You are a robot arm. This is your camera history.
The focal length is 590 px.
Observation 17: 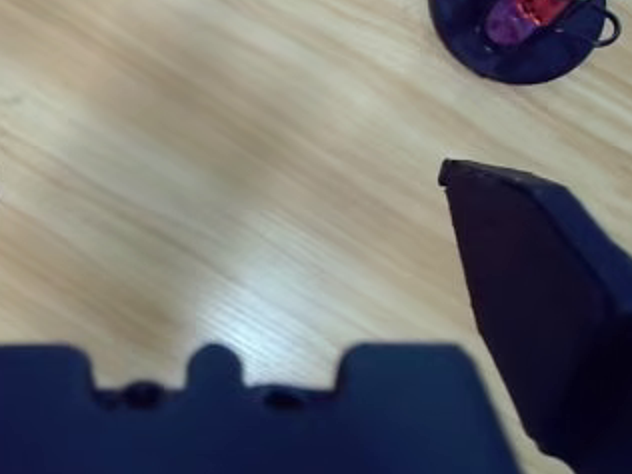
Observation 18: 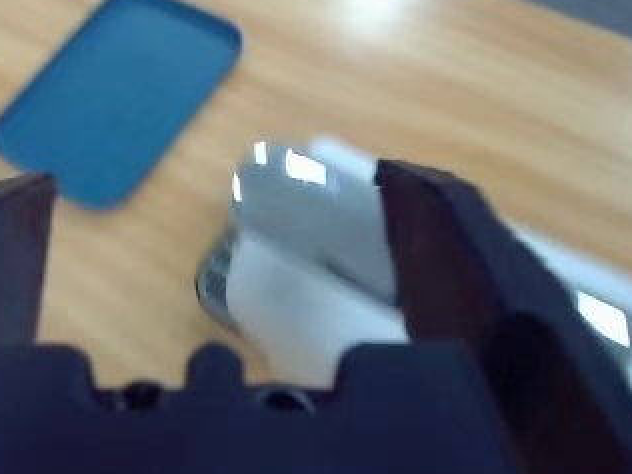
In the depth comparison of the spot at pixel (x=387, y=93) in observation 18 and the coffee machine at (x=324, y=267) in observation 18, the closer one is the coffee machine at (x=324, y=267) in observation 18.
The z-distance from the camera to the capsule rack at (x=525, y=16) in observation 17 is thirty-four centimetres.
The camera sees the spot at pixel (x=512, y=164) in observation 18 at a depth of fifty-two centimetres.
